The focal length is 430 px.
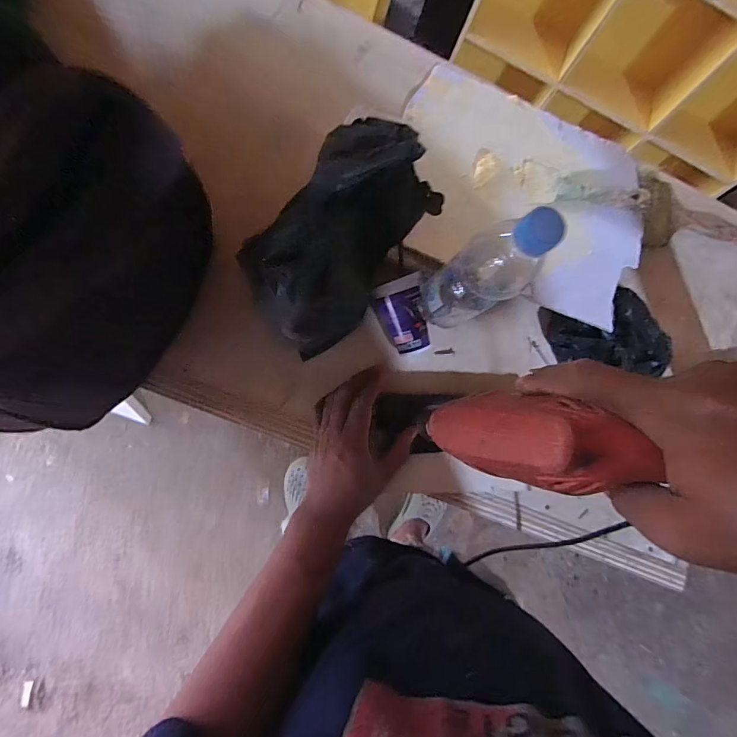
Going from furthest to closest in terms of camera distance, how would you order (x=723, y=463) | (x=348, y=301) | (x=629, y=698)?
(x=629, y=698)
(x=348, y=301)
(x=723, y=463)

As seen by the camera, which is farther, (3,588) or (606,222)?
(3,588)

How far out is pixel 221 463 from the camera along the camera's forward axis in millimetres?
1368

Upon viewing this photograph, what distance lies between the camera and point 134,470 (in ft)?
4.405

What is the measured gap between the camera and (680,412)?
192mm

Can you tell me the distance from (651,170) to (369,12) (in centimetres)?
101.5

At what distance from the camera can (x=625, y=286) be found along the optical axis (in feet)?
1.897

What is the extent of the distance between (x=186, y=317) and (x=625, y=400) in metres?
0.433

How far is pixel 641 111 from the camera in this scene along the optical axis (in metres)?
1.352

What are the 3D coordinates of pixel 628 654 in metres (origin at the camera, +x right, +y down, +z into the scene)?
(0.909, 1.003, 1.503)

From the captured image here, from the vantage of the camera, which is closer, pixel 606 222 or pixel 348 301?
pixel 348 301

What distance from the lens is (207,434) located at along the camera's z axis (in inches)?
53.76

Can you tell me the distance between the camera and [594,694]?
0.327m

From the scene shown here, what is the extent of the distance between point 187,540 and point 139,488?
0.222 metres

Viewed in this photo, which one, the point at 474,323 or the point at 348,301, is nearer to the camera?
the point at 348,301

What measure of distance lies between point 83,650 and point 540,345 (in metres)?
1.612

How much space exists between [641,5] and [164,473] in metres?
1.985

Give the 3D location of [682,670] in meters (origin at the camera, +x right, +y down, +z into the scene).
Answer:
(1.139, 1.098, 1.558)

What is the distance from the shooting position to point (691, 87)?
3.909 ft

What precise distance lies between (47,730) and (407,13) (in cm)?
277.9

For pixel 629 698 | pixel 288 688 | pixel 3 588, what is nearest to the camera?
pixel 288 688

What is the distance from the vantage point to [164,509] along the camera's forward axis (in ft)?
4.436

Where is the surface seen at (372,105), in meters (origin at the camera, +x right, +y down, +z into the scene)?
(0.005, -0.334, 0.546)
